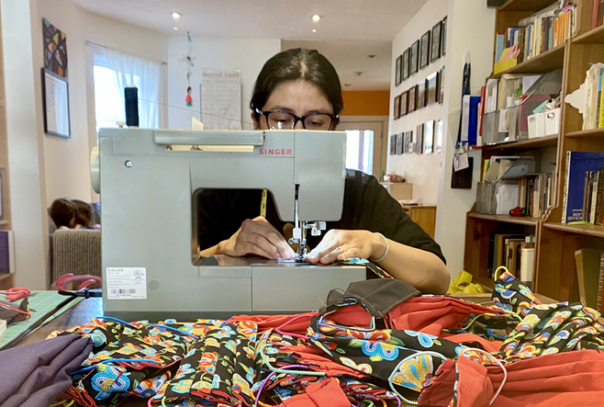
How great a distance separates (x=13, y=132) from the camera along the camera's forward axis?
239 cm

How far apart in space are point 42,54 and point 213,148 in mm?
3428

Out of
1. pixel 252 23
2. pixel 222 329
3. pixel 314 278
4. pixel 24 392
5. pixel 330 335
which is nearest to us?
pixel 24 392

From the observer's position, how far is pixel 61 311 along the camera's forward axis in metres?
0.82

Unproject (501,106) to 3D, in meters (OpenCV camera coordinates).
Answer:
(1.30, -0.63, 2.31)

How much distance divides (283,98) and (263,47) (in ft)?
13.2

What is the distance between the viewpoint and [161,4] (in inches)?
148

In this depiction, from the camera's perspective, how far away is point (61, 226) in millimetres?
2709

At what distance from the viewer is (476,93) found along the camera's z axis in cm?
252

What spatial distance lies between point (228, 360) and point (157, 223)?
374 mm

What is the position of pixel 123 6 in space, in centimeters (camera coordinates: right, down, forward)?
(-196, -216, 389)

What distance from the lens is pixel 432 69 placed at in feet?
11.0

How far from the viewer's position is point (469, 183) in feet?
8.50

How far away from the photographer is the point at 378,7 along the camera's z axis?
12.1 feet

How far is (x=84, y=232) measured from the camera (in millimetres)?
2352

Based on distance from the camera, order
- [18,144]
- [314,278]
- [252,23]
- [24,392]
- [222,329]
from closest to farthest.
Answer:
1. [24,392]
2. [222,329]
3. [314,278]
4. [18,144]
5. [252,23]

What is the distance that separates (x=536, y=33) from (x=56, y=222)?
3527mm

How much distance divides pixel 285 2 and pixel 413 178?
2334 millimetres

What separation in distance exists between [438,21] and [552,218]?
2235 millimetres

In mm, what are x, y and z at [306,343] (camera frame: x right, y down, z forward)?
(7, 230, 583)

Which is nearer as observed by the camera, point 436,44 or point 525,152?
point 525,152

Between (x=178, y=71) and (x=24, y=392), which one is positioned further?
(x=178, y=71)
